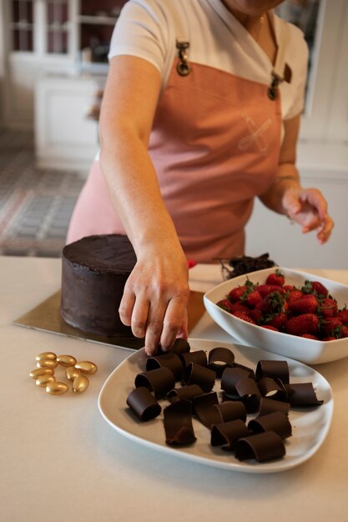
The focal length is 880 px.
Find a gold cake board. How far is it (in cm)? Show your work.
Location: (58, 327)
Edges: (13, 322), (200, 317)
Span in pixels = sqrt((200 - 13)**2 + (322 - 317)**2) = 187 px
Real span ~ 26.3 cm
Depth = focal length * real span / span in pixels = 880 * 26.3 / 187 = 123.8 cm
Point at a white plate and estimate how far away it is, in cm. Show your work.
Location: (202, 449)
Edges: (98, 404), (329, 424)
Span in pixels = sqrt((329 - 98)**2 + (424 - 404)**2) = 232 px
Real span ~ 26.1 cm
Depth = focal length * real span / span in pixels = 880 * 26.1 / 232 = 99.0 cm
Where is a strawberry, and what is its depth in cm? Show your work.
Location: (303, 324)
Edges: (285, 327), (318, 322)
Span in pixels = sqrt((318 - 285)**2 + (327 - 322)**2) = 33 px
Real span ~ 4.2 cm
Depth = focal length * real span / span in pixels = 880 * 4.2 / 33 = 112.0 cm
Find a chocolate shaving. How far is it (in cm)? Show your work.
Location: (260, 447)
Edges: (235, 449), (284, 445)
Span in pixels = sqrt((284 - 235)**2 + (449 - 445)**2) = 49 px
Real span ~ 5.2 cm
Depth = focal length * real span / span in pixels = 880 * 5.2 / 49 = 93.4 cm
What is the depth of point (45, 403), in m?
1.041
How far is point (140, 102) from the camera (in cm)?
129.5
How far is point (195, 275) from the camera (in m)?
1.447
